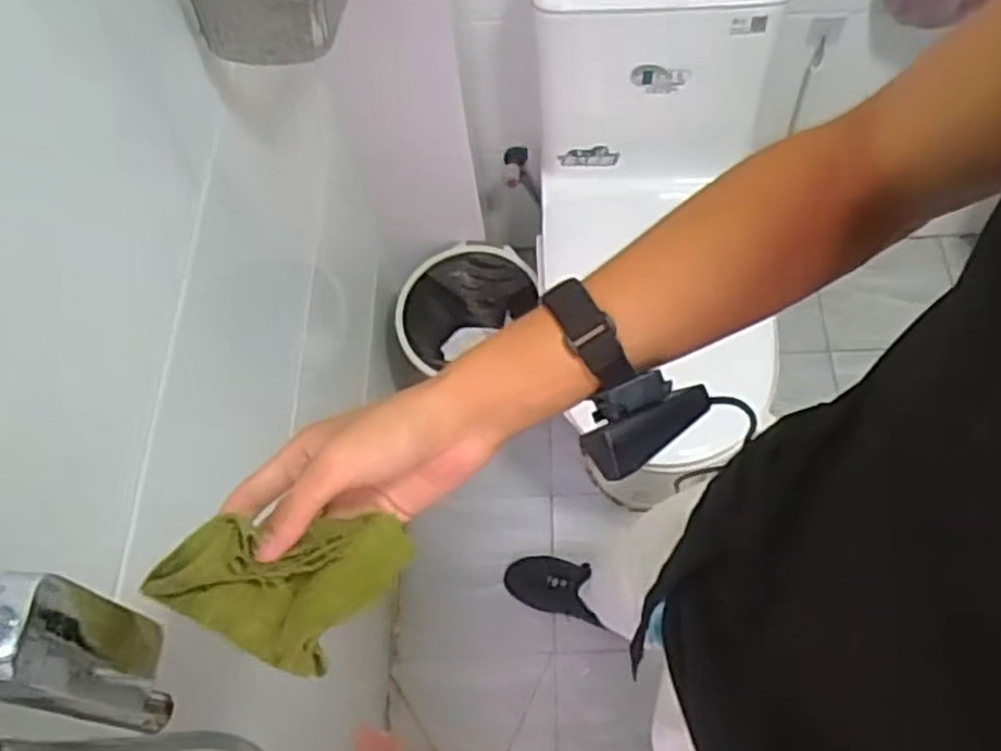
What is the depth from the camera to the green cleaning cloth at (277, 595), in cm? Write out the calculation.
Opposite edges: (141, 584), (396, 584)
Physical span across the view ≈ 13.5 cm
Span in pixels = 396 - 141 = 255 px
Focal length ≈ 820 px
Distance = focal length * physical span / span in pixels = 820 * 13.5 / 255 = 43.4 cm
